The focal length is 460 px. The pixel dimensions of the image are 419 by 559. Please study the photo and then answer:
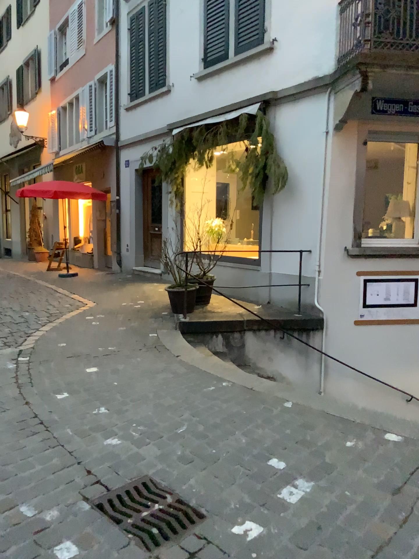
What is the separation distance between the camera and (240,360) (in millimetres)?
4473

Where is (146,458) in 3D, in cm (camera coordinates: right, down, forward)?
(-37, 109, 271)

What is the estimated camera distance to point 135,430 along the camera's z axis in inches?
119

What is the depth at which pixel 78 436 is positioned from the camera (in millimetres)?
2938

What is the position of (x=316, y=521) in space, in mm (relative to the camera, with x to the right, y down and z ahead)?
(506, 1166, 2168)

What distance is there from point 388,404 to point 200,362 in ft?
5.76

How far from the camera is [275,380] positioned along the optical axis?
3.94 m

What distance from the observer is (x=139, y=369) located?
4195 mm

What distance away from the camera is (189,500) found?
2.36 meters

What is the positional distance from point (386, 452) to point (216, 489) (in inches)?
41.5

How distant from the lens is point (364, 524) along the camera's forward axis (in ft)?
7.00

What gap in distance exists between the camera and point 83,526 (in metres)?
2.13

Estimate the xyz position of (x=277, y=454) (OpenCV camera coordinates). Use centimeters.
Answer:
(41, 107, 274)

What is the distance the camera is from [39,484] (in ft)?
7.95

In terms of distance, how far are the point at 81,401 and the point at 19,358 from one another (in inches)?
51.6

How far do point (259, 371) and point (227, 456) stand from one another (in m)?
1.51
